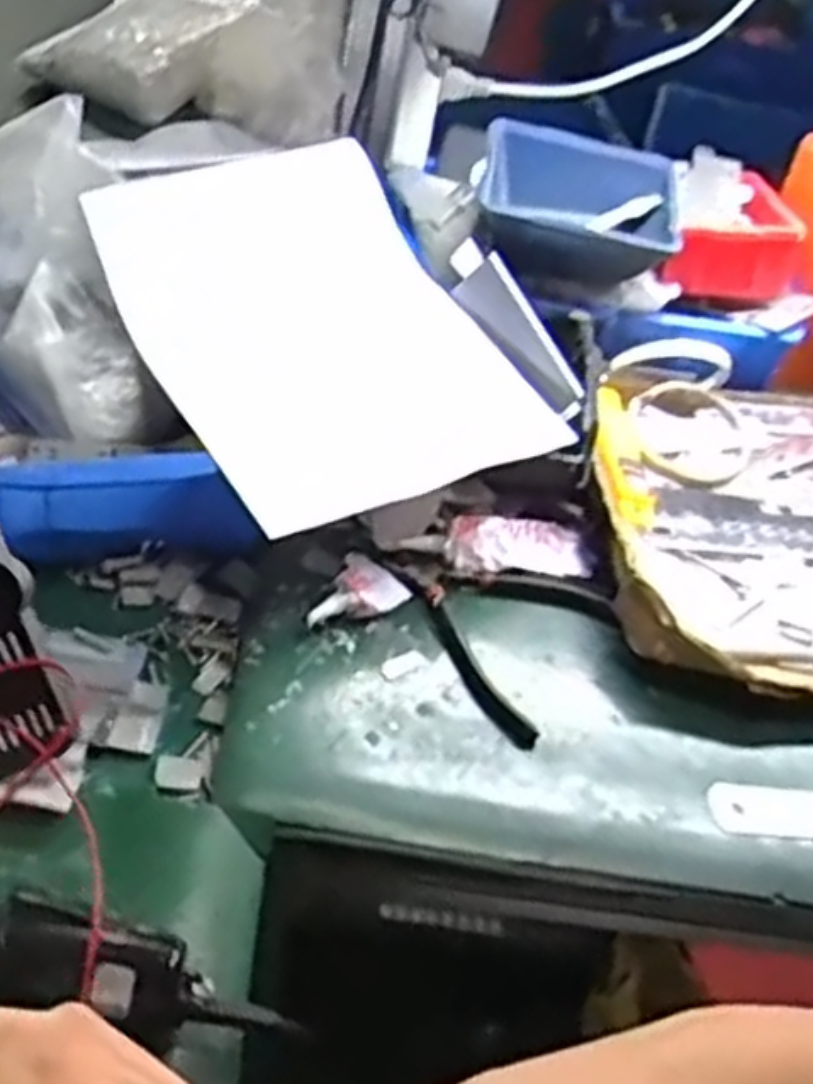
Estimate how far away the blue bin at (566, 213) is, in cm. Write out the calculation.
Endpoints: (477, 200), (677, 200)
Actual size ≈ 14.5 cm
Apparent size = 677 − 477 = 200 px
Focal length ≈ 1150 px
Depth = focal length × actual size / apparent size = 1150 × 14.5 / 200 = 83.4 cm
